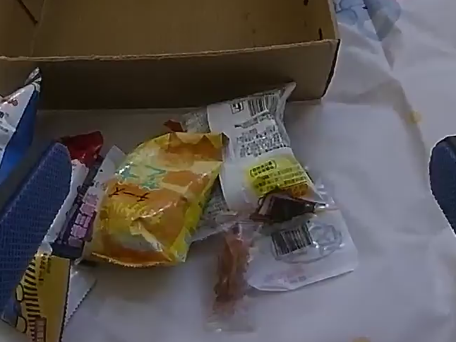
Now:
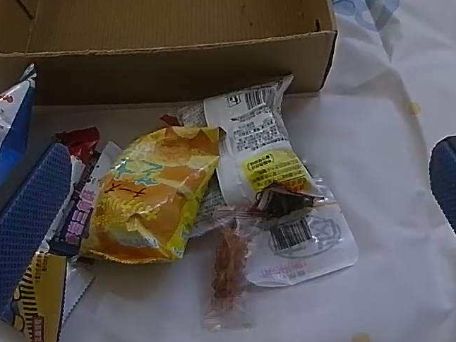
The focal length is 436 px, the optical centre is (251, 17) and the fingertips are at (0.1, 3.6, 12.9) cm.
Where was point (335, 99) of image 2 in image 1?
[337, 107]
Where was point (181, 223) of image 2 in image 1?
[184, 227]
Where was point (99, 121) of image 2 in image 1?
[103, 125]
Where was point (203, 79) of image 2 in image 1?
[207, 85]
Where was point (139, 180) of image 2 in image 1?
[143, 184]
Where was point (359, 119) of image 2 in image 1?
[361, 126]
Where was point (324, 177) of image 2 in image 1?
[325, 184]
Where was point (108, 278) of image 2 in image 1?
[111, 281]
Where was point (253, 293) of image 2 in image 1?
[254, 297]
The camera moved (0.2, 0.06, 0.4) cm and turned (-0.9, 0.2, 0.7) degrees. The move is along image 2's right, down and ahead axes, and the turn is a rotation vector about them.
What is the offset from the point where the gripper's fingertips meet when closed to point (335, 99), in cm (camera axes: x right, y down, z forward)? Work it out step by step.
Match in image 1: (337, 107)
Lens distortion: small
Without the rotation = (337, 107) rotated by (0.9, -0.2, -0.7) degrees = (336, 99)
Parallax in x = 336 − 335 = 1 px, too small to triangulate
Depth ≈ 32.9 cm
Right of the camera ≈ 6.5 cm
Down from the camera ≈ 6.4 cm
From the fingertips = (right, down, depth) − fingertips = (6.5, 6.4, 32.9) − (0.1, 3.6, 12.9) = (6.4, 2.8, 20.0) cm
Would closing now pinch that exact spot? no
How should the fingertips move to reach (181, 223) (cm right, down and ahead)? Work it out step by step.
Match in image 1: (184, 227)
Lens distortion: too large to triangulate
Depth ≈ 21.2 cm
Right of the camera ≈ -3.8 cm
Down from the camera ≈ 11.0 cm
From the fingertips = (right, down, depth) − fingertips = (-3.8, 11.0, 21.2) − (0.1, 3.6, 12.9) = (-3.9, 7.4, 8.3) cm
Would closing now pinch that exact spot? no
